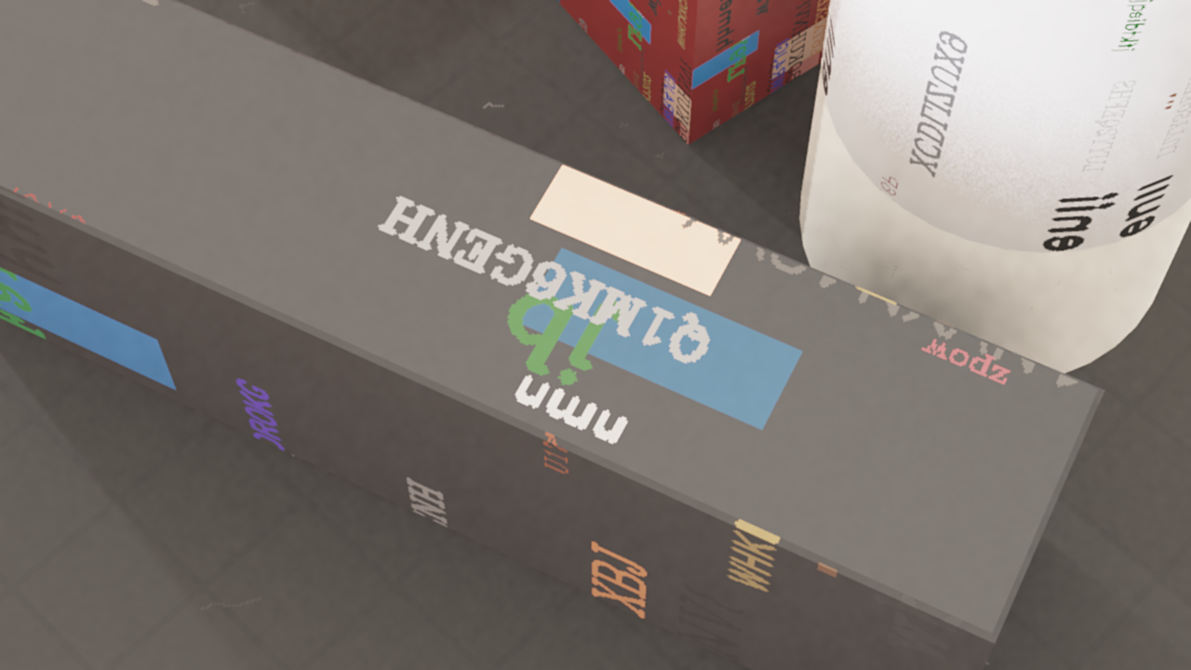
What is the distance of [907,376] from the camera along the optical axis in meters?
0.279

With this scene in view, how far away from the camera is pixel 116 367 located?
1.084ft

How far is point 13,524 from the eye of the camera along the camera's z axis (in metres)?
0.321

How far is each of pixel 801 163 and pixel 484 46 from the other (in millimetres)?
59

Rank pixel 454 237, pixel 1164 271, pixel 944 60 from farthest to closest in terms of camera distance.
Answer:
pixel 1164 271 > pixel 454 237 > pixel 944 60

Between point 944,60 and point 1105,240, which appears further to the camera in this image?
point 1105,240

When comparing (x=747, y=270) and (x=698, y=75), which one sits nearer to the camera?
(x=747, y=270)

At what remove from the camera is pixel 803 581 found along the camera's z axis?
0.274 metres

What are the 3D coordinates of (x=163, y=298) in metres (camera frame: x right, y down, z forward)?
(-0.061, -0.005, 0.297)

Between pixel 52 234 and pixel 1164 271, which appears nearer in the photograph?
pixel 52 234

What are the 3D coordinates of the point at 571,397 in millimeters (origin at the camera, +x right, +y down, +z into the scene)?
(-3, 8, 278)

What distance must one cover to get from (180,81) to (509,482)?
0.074 metres

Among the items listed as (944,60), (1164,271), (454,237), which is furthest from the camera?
(1164,271)

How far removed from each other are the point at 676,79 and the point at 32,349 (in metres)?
0.112

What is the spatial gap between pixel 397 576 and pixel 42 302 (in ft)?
0.225

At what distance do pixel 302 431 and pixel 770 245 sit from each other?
0.083 m

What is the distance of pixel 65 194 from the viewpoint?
0.293 metres

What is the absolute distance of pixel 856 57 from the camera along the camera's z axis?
0.946 feet

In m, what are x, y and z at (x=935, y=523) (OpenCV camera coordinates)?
(0.043, 0.024, 0.269)

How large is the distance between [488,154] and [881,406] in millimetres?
66

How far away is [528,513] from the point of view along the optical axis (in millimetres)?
299

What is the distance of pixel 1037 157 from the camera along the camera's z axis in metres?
0.277

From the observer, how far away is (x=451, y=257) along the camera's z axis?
0.288 metres
